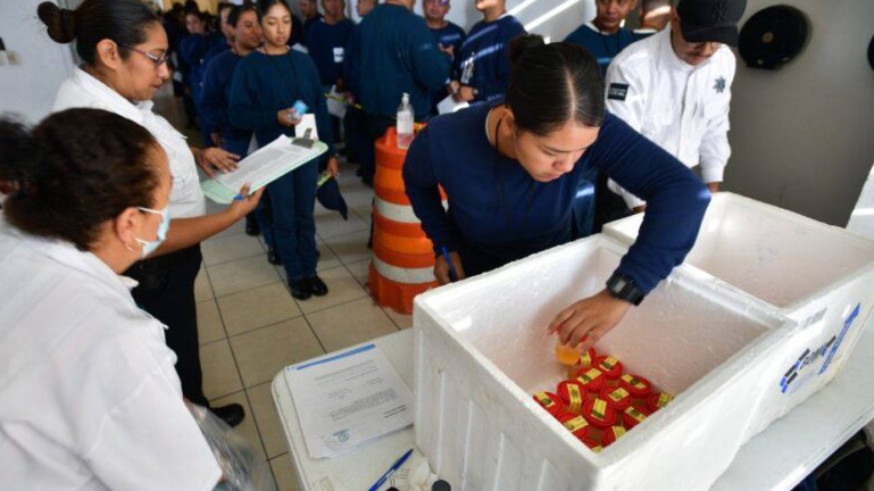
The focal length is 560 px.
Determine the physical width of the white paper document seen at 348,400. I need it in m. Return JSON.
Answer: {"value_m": 0.21}
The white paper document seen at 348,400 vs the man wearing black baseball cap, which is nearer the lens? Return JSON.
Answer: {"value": "white paper document"}
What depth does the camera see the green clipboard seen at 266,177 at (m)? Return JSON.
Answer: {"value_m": 1.41}
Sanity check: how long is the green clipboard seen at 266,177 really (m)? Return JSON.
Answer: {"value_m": 0.33}
